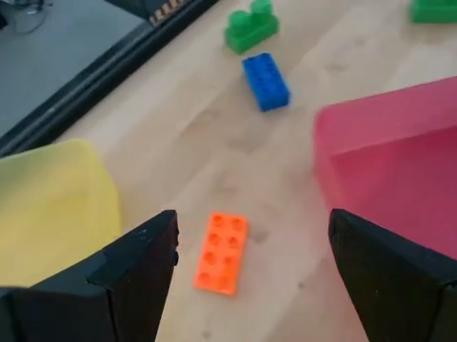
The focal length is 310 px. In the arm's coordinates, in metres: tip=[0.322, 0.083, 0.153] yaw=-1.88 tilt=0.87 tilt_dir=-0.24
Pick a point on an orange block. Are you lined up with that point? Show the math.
Orange block: at (216, 278)
Spot straight below the gripper: (253, 295)
Gap right in the image ≈ -0.028 m
Gap up in the image ≈ 0.010 m
Image right, in the arm's axes = (cos(yaw), sin(yaw)) = (cos(-1.88), sin(-1.88)) = (-0.304, -0.953)
Image up, in the arm's axes = (-sin(yaw), cos(yaw)) = (0.953, -0.304)
Move = gap right · image right + gap up · image up = -0.028 · (-0.304, -0.953) + 0.010 · (0.953, -0.304) = (0.018, 0.024) m
Target = tip + move = (0.322, 0.083) + (0.018, 0.024) = (0.340, 0.107) m
Distance to move = √(0.018² + 0.024²) = 0.030 m
Lined up (within 0.02 m)? 0.030 ≥ 0.02, so no
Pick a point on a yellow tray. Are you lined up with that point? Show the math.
Yellow tray: at (17, 214)
Spot straight below the gripper: (253, 295)
Gap right in the image ≈ -0.233 m
Gap up in the image ≈ 0.080 m
Image right, in the arm's axes = (cos(yaw), sin(yaw)) = (cos(-1.88), sin(-1.88)) = (-0.304, -0.953)
Image up, in the arm's axes = (-sin(yaw), cos(yaw)) = (0.953, -0.304)
Move = gap right · image right + gap up · image up = -0.233 · (-0.304, -0.953) + 0.080 · (0.953, -0.304) = (0.147, 0.198) m
Target = tip + move = (0.322, 0.083) + (0.147, 0.198) = (0.469, 0.281) m
Distance to move = √(0.147² + 0.198²) = 0.247 m
Lined up (within 0.02 m)? 0.247 ≥ 0.02, so no
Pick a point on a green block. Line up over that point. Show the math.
Green block: at (252, 27)
Spot straight below the gripper: (253, 295)
Gap right in the image ≈ 0.013 m
Gap up in the image ≈ 0.292 m
Image right, in the arm's axes = (cos(yaw), sin(yaw)) = (cos(-1.88), sin(-1.88)) = (-0.304, -0.953)
Image up, in the arm's axes = (-sin(yaw), cos(yaw)) = (0.953, -0.304)
Move = gap right · image right + gap up · image up = 0.013 · (-0.304, -0.953) + 0.292 · (0.953, -0.304) = (0.274, -0.101) m
Target = tip + move = (0.322, 0.083) + (0.274, -0.101) = (0.596, -0.018) m
Distance to move = √(0.274² + (-0.101)²) = 0.292 m
Lined up already (within 0.02 m)? 0.292 ≥ 0.02, so no
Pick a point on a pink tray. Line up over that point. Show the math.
Pink tray: at (422, 162)
Spot straight below the gripper: (253, 295)
Gap right in the image ≈ 0.160 m
Gap up in the image ≈ 0.112 m
Image right, in the arm's axes = (cos(yaw), sin(yaw)) = (cos(-1.88), sin(-1.88)) = (-0.304, -0.953)
Image up, in the arm's axes = (-sin(yaw), cos(yaw)) = (0.953, -0.304)
Move = gap right · image right + gap up · image up = 0.160 · (-0.304, -0.953) + 0.112 · (0.953, -0.304) = (0.058, -0.187) m
Target = tip + move = (0.322, 0.083) + (0.058, -0.187) = (0.380, -0.104) m
Distance to move = √(0.058² + (-0.187)²) = 0.196 m
Lined up already (within 0.02 m)? 0.196 ≥ 0.02, so no
